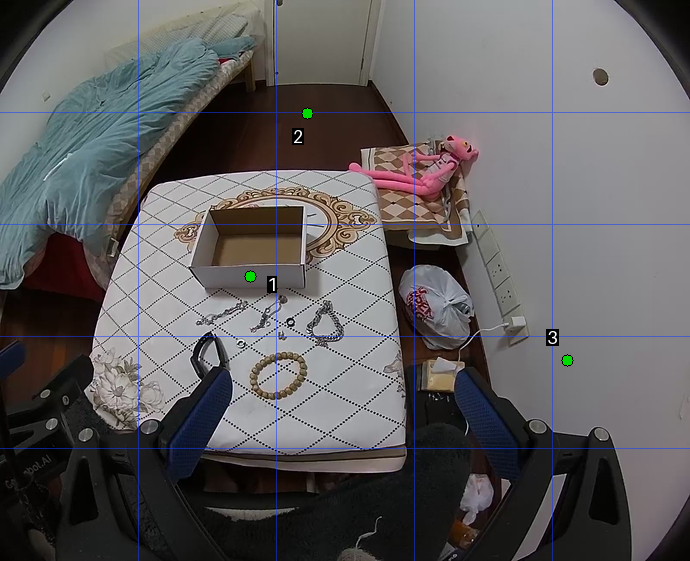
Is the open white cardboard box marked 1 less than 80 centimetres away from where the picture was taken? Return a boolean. true
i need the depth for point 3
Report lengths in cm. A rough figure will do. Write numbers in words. forty-three centimetres
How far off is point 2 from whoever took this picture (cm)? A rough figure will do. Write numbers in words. one hundred fifty-seven centimetres
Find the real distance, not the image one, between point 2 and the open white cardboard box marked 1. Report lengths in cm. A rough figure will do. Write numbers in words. one hundred seventy-two centimetres
